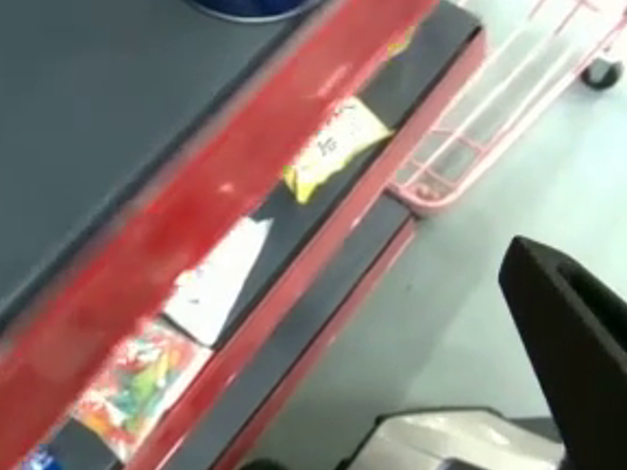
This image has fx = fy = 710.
Q1. Check whether the distance from the camera to the spot at (x=257, y=268) exceeds 0.3 metres. Return JSON.
A1. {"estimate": true}

Q2. Give me the direct distance from the spot at (x=471, y=377) to the spot at (x=480, y=109). [m] Return JSON.
A2. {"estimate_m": 0.505}

Q3. What's the distance to the spot at (x=471, y=377) from the camera position? [m] Return JSON.
A3. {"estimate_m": 1.230}

Q4. Are the camera and the spot at (x=480, y=109) separated by more than 0.7 metres? Return JSON.
A4. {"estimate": true}

Q5. Please compare the spot at (x=31, y=179) and the spot at (x=290, y=347) and say which is nearer to the camera. Return JSON.
A5. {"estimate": "spot at (x=31, y=179)"}

Q6. Need depth of the spot at (x=44, y=405) from the camera. [m] Return JSON.
A6. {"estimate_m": 0.220}

